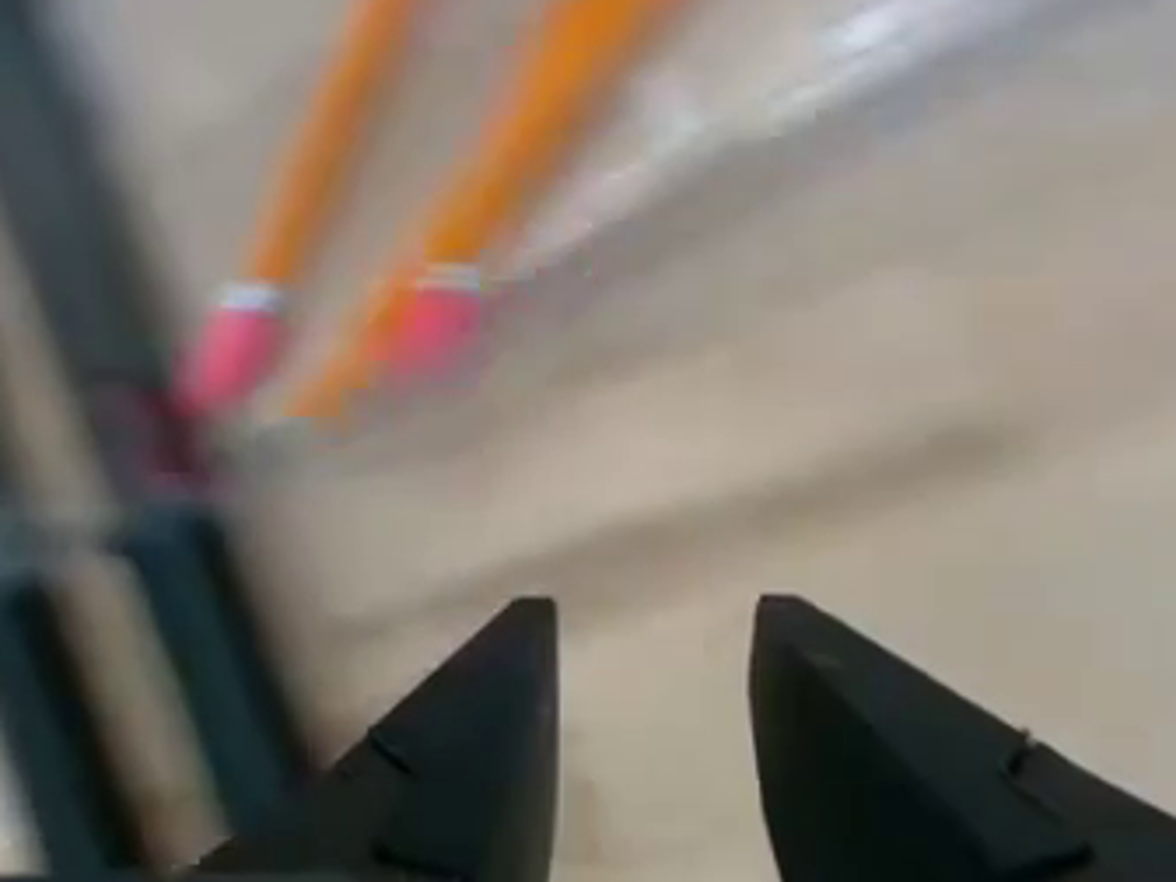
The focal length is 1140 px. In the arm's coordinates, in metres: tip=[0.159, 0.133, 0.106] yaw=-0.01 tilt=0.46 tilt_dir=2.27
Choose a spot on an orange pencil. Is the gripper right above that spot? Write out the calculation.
Orange pencil: at (236, 351)
Where the gripper would land: (791, 561)
Offset right in the image ≈ -0.128 m
Offset up in the image ≈ 0.047 m
Image right, in the arm's axes = (cos(yaw), sin(yaw)) = (cos(-0.01), sin(-0.01)) = (1.000, -0.010)
Image up, in the arm's axes = (-sin(yaw), cos(yaw)) = (0.010, 1.000)
Move = offset right · image right + offset up · image up = -0.128 · (1.000, -0.010) + 0.047 · (0.010, 1.000) = (-0.128, 0.048) m
Target = tip + move = (0.159, 0.133) + (-0.128, 0.048) = (0.031, 0.181) m
Length of the move = √((-0.128)² + 0.048²) = 0.137 m
Lined up (within 0.02 m)? 0.137 ≥ 0.02, so no
